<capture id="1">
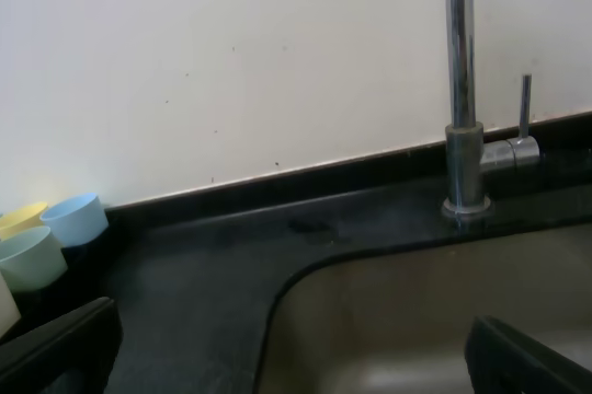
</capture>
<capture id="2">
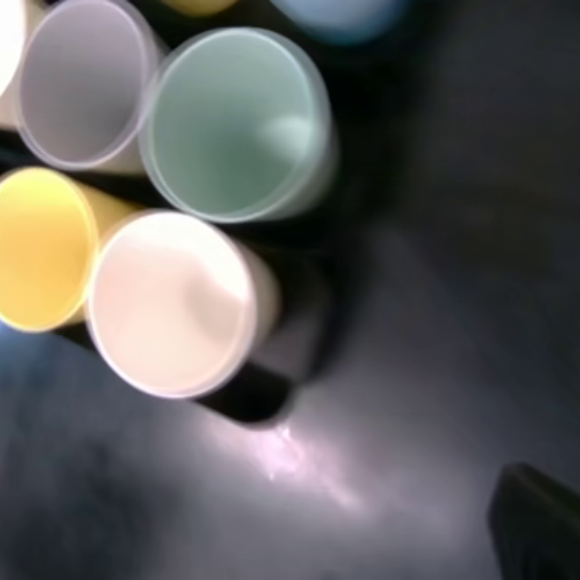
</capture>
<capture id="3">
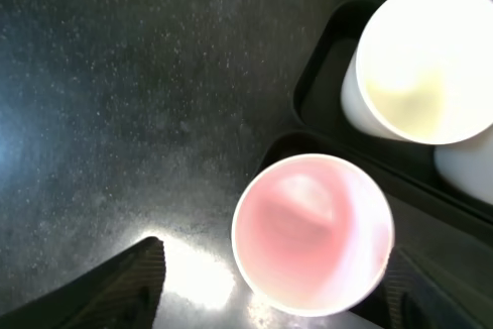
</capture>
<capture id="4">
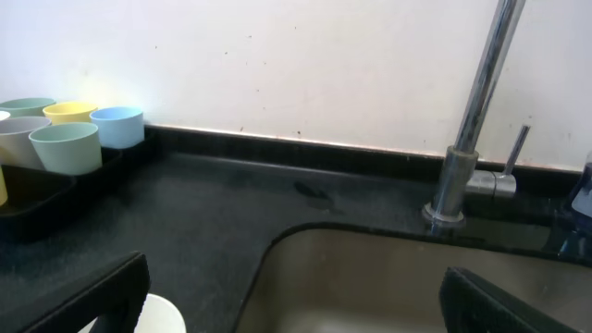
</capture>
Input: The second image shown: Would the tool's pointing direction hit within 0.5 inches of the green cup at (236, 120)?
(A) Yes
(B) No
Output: B
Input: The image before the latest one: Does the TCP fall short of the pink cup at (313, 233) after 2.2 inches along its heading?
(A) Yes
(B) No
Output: A
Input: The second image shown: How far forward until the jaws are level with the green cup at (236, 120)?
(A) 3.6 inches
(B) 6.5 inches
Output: B
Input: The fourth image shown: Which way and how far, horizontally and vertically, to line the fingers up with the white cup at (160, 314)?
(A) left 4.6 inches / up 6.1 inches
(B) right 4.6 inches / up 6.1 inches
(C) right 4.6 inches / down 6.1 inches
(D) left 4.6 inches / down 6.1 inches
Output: D
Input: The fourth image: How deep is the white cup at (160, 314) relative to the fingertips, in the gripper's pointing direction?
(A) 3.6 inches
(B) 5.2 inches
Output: A
